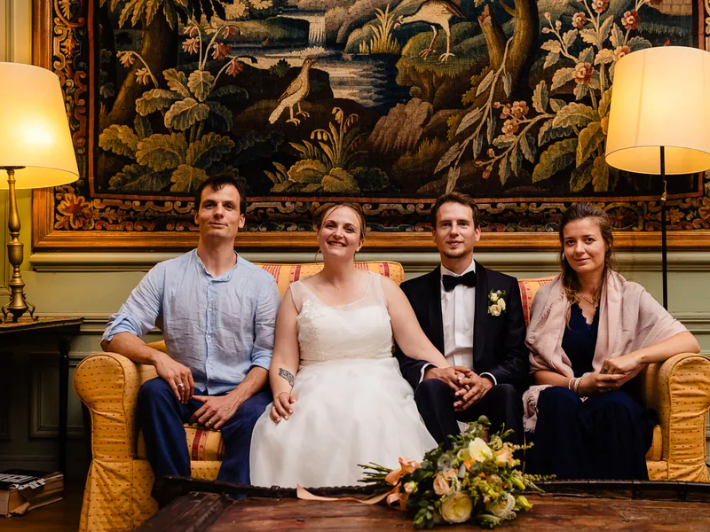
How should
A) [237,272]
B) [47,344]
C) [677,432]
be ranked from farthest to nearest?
[47,344]
[237,272]
[677,432]

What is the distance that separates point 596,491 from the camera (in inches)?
62.0

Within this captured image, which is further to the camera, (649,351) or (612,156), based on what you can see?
(612,156)

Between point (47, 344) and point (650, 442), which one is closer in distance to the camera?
point (650, 442)

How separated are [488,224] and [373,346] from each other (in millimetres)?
1082

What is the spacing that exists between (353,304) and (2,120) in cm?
169

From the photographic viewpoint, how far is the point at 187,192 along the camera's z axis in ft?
10.5

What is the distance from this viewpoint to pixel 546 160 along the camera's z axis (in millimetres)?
3208

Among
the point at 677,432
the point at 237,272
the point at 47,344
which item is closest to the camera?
the point at 677,432

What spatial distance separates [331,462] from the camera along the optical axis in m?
1.99

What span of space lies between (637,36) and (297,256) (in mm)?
2019

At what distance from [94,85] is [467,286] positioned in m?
2.10

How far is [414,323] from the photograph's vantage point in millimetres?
2615

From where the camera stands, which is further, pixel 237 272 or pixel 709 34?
pixel 709 34

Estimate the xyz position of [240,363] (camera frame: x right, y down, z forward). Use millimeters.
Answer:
(-468, 400, 2576)

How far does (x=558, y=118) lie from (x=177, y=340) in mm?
2127

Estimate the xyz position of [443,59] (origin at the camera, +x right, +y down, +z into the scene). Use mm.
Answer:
(442, -1035, 3192)

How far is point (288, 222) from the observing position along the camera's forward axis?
323 cm

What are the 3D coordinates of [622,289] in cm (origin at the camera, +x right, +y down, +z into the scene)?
(106, 9, 254)

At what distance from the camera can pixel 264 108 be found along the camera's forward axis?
10.5 feet

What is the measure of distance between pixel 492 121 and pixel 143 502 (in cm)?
234

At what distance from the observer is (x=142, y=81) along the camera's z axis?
10.4 feet

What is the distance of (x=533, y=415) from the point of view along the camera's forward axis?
2.38 meters
